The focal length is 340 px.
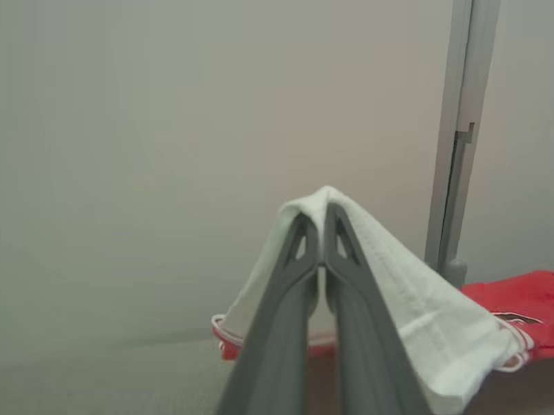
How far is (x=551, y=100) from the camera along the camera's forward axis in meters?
0.455

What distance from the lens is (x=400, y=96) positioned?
0.469 meters

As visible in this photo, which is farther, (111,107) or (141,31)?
(111,107)

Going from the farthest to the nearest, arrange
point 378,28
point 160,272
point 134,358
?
1. point 160,272
2. point 378,28
3. point 134,358

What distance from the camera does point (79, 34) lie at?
0.468 m

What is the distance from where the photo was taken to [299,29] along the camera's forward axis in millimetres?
444

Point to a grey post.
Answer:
(460, 126)

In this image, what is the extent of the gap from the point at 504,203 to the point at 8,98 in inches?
30.78

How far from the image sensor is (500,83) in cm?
45.4

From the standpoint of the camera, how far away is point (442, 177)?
0.518m

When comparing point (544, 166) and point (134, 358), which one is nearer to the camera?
point (134, 358)

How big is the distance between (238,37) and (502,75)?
15.39 inches

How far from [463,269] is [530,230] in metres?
0.141

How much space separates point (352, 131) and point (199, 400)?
385 millimetres

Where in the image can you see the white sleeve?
(426, 311)

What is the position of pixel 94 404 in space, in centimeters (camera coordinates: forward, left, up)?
(30.2, 14.8, -16.3)

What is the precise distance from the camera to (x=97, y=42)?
471mm

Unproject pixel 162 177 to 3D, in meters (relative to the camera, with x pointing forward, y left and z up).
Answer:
(0.545, 0.171, 0.046)

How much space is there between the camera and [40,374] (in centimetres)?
35.4
